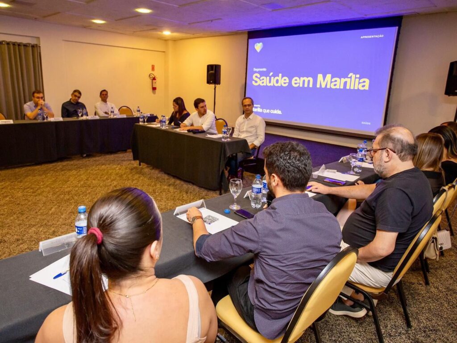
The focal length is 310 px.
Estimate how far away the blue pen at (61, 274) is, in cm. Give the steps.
Edges: (52, 278), (68, 270)
Actual size across the line of sight ≈ 6.8 cm
Size in the image = √((68 - 52)² + (278 - 270)²) = 18 px
Distance = focal length · actual size / size in the image = 310 · 6.8 / 18 = 117.1 cm
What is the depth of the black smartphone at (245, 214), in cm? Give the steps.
Edges: (236, 210), (252, 217)
Actual size across the line of sight ≈ 10.5 cm
Size in the image = √((252 - 236)² + (217 - 210)²) = 17 px
Distance = focal length · actual size / size in the image = 310 · 10.5 / 17 = 191.5 cm
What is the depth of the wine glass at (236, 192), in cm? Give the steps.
Edges: (235, 178), (235, 210)
Actual size across the line of sight ≈ 20.7 cm
Size in the image = 210 - 178 = 32 px
Distance = focal length · actual size / size in the image = 310 · 20.7 / 32 = 200.5 cm
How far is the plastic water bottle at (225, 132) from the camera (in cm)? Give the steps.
Edges: (225, 125), (225, 141)
Actual size across the line of sight ≈ 23.5 cm
Size in the image = 141 - 125 = 16 px
Distance = focal length · actual size / size in the image = 310 · 23.5 / 16 = 455.3 cm
